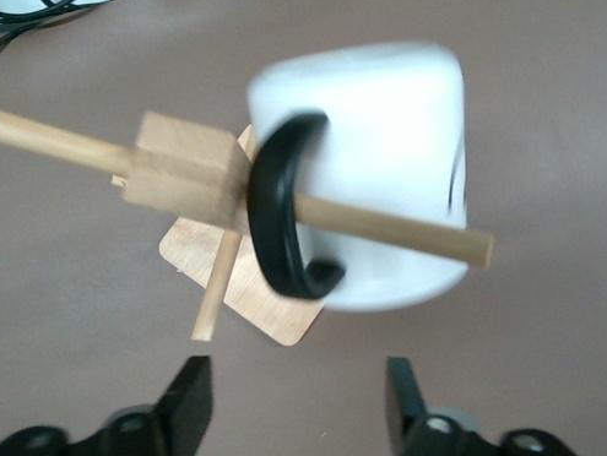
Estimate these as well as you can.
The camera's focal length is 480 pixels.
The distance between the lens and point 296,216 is 14 centimetres.
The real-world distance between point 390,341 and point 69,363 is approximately 31 centimetres.
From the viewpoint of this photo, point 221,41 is 48 centimetres away.
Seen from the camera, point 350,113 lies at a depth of 16 centimetres.
